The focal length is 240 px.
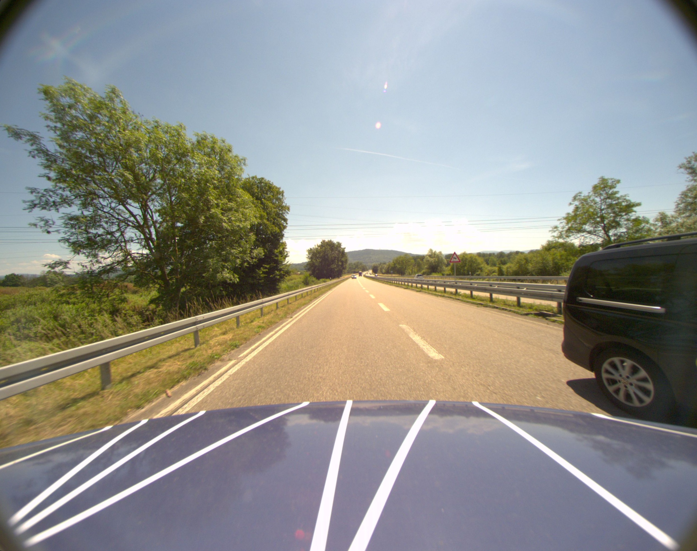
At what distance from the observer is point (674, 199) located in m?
22.1

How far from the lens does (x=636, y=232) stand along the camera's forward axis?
23.7 meters

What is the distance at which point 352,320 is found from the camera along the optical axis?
8.93 meters

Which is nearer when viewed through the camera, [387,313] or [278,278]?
[387,313]

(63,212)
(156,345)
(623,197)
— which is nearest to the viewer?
(156,345)

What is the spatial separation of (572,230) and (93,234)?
38.5 m

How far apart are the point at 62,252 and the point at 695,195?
41828 millimetres

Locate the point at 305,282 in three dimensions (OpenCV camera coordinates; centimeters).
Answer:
(-1115, 103, 6091)

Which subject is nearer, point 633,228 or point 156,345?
point 156,345

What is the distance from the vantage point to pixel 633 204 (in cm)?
2514

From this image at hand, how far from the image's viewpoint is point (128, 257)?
34.5 ft

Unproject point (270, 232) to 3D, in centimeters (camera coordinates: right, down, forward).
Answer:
(-588, -338, 1805)

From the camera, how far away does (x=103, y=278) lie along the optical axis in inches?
395

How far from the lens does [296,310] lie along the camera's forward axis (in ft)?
38.6

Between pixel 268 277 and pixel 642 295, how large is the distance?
18.8m

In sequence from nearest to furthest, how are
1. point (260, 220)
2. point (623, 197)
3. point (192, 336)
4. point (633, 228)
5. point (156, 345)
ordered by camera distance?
1. point (156, 345)
2. point (192, 336)
3. point (260, 220)
4. point (633, 228)
5. point (623, 197)

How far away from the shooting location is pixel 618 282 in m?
3.00

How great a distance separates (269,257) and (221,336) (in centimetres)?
1321

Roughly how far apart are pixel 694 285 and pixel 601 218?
35.5 m

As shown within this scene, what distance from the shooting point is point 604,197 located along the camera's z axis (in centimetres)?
2838

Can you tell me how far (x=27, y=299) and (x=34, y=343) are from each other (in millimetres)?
10793

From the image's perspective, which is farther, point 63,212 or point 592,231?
point 592,231

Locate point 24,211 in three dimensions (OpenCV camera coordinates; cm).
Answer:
(-1014, -207, 763)
